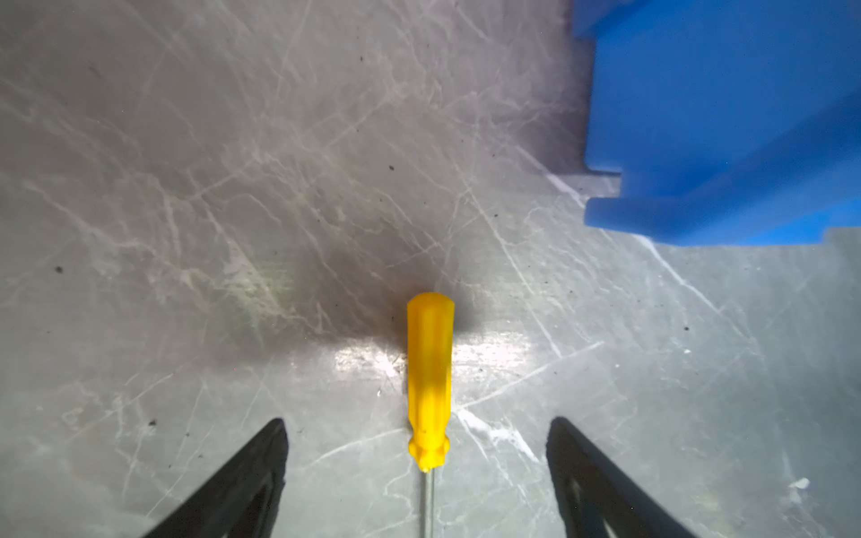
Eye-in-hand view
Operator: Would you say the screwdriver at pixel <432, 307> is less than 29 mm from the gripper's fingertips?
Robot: no
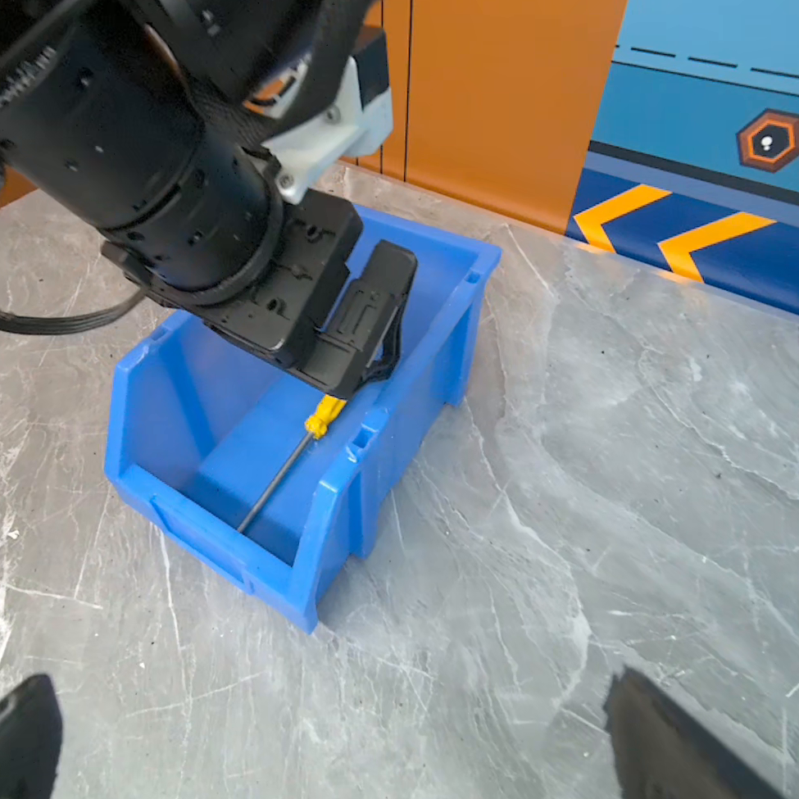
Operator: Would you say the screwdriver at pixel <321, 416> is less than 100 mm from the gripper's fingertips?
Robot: no
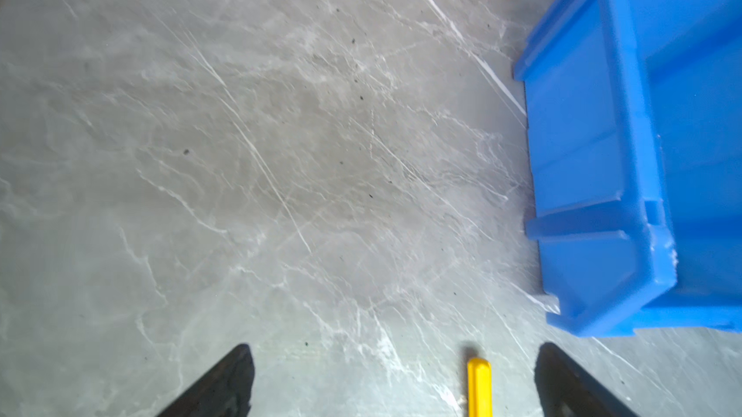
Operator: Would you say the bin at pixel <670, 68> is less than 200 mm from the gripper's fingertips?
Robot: no
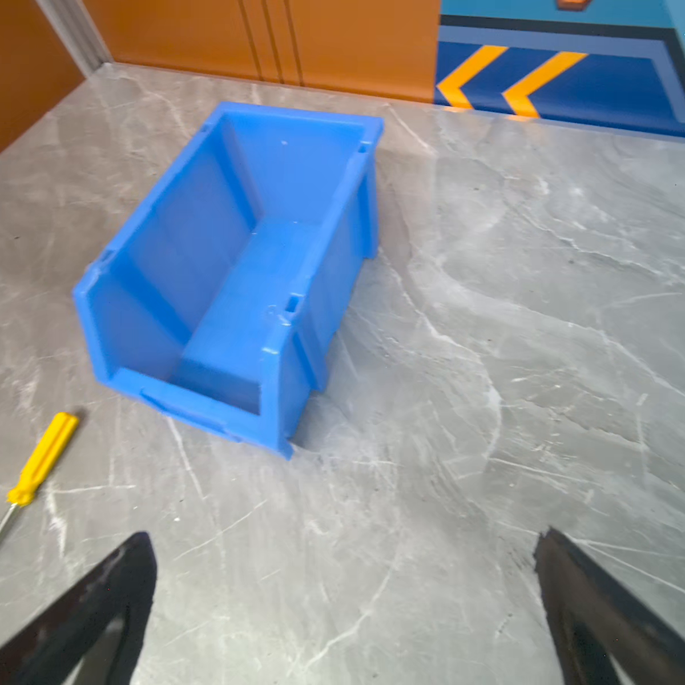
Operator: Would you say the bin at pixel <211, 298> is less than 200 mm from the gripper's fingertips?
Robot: no
